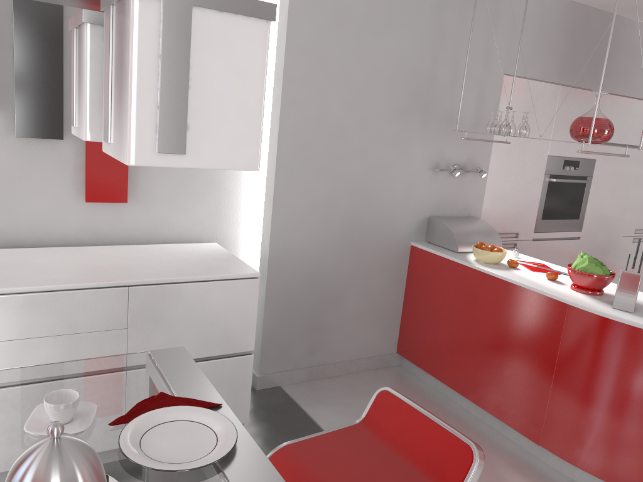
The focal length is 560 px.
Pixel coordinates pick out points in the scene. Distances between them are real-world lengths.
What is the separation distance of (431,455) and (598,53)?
12.5ft

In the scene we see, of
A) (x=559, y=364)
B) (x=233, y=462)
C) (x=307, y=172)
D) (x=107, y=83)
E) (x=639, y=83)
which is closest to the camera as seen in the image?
(x=107, y=83)

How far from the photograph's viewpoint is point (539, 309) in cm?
284

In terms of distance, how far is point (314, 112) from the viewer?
3.11 m

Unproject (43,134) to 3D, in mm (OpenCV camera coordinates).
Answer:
(-1297, -496, 2593)

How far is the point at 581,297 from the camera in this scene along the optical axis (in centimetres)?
277

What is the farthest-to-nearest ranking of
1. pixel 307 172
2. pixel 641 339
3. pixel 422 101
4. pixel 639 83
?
pixel 639 83, pixel 422 101, pixel 307 172, pixel 641 339

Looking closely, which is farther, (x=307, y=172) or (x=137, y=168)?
(x=307, y=172)

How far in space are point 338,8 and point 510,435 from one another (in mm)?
2529

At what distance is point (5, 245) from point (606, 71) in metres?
4.26

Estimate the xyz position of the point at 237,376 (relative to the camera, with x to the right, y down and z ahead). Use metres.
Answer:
(-0.41, 0.66, 2.70)

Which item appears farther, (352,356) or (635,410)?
(352,356)

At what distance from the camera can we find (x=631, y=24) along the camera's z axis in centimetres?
430

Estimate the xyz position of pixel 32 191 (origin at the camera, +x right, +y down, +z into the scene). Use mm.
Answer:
(-1393, -237, 2682)

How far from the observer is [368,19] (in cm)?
314

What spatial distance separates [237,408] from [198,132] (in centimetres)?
254

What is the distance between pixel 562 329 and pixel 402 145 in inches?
56.7

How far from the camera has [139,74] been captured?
37 cm

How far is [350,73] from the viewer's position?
3.17m

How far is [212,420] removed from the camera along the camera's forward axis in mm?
1115

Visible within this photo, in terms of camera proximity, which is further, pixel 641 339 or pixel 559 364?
pixel 559 364

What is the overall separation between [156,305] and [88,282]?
302mm

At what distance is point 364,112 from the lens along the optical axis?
3.27 m
